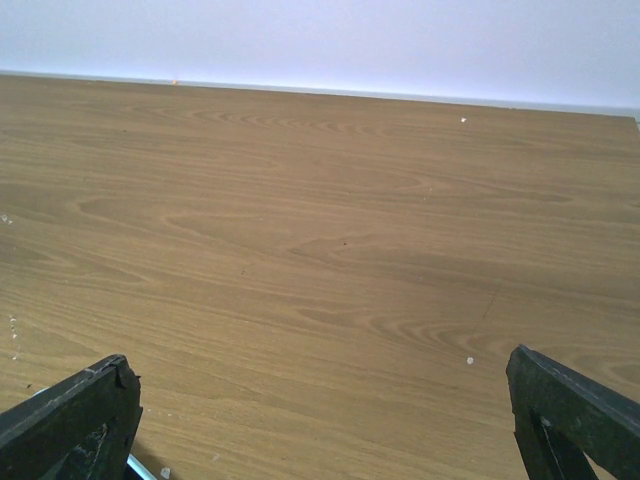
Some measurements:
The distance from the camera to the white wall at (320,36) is 47.2 centimetres.
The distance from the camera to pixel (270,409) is 27.6 centimetres.
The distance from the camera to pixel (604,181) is 37.0 centimetres.
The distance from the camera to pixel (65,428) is 7.0 centimetres.
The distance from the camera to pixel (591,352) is 27.8 centimetres.
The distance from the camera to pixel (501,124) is 43.0 centimetres.
